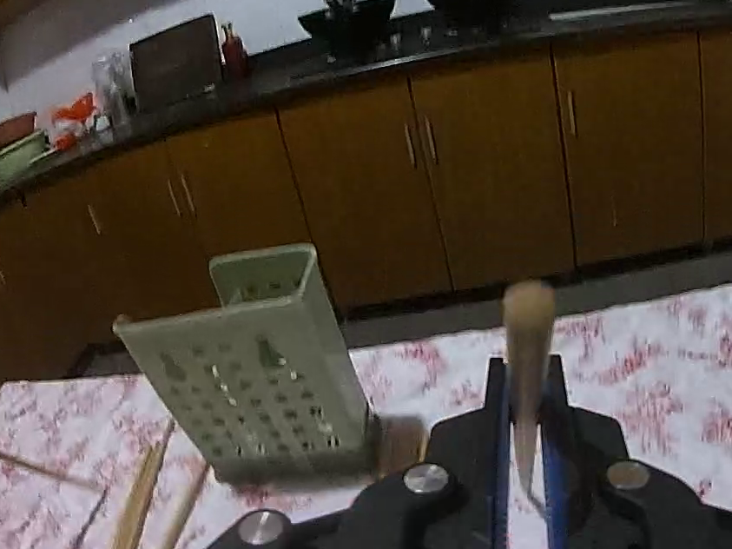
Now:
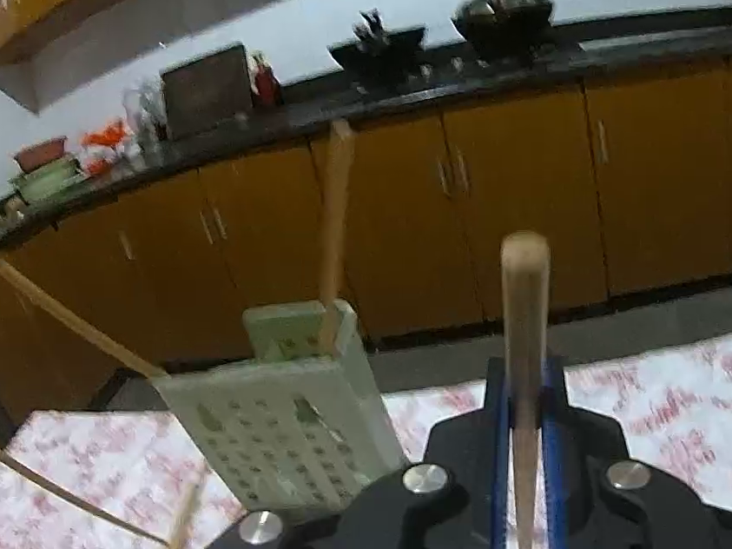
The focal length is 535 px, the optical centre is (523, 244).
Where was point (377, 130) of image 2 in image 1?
[344, 98]
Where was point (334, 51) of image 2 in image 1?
[303, 20]
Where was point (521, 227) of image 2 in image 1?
[488, 195]
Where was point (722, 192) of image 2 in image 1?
[691, 162]
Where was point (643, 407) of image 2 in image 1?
[609, 358]
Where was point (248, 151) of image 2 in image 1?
[217, 120]
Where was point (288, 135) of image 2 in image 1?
[256, 105]
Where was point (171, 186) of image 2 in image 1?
[139, 157]
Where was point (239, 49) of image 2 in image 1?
[208, 19]
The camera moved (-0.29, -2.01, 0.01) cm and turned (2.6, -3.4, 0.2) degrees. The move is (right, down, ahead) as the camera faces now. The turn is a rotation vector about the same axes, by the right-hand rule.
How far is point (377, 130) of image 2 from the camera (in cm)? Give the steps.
In image 1: (344, 98)
Lens distortion: too large to triangulate
Estimated depth ≈ 135.1 cm
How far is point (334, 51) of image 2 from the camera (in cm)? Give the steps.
In image 1: (303, 20)
Lens distortion: too large to triangulate
Estimated depth ≈ 147.3 cm
